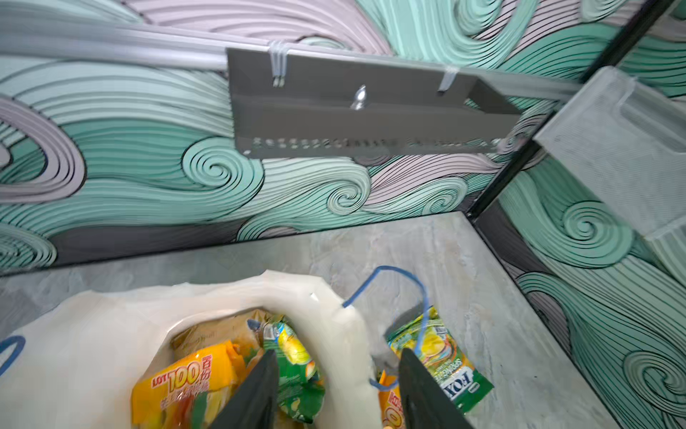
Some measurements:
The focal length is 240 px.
If the wrist turned the camera toward the orange bag near (186, 383), would it be turning left or right? Answer: left
Does the left half of the photo contain less or more of the orange bag near (186, 383) than the right half? Answer: more
Should a stitched panorama frame go on the left or right edge to reveal more space on the green pouch near (297, 356)'s side of the gripper? Answer: left
